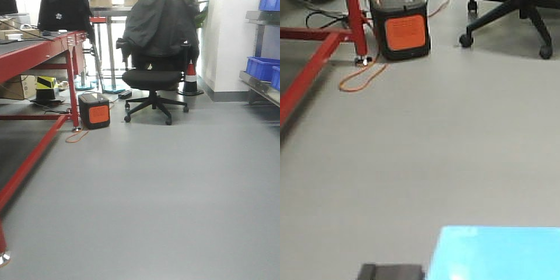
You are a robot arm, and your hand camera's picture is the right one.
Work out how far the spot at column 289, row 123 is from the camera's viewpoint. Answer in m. 2.155 meters
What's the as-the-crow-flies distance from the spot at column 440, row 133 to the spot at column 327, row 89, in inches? 22.3 inches
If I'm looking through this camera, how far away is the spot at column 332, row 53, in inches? 100.1 inches
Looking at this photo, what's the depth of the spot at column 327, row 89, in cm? 231.8 centimeters
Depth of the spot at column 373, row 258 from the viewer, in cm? 157.7 centimeters
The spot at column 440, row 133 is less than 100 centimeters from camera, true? No
